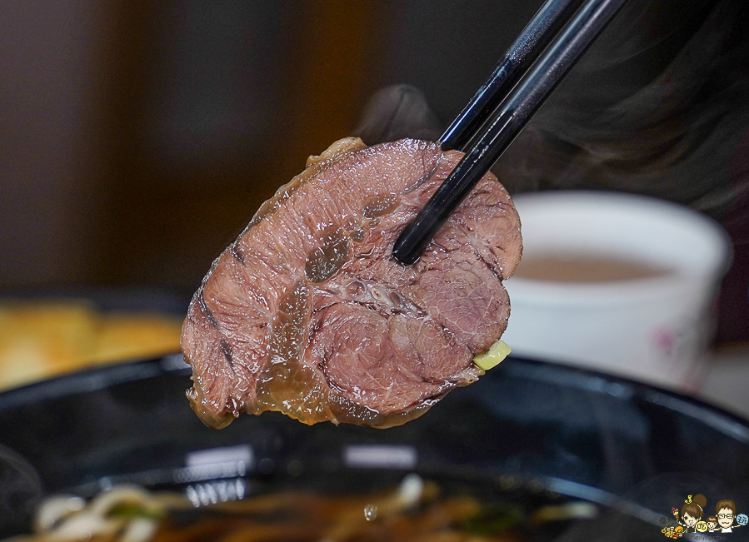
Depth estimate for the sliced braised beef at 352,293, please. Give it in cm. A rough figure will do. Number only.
21
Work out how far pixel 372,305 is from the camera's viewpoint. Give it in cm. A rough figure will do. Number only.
21
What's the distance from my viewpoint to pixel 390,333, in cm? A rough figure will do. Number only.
21
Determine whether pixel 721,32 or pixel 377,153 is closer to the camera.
pixel 377,153
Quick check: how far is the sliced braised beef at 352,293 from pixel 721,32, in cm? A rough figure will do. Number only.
14
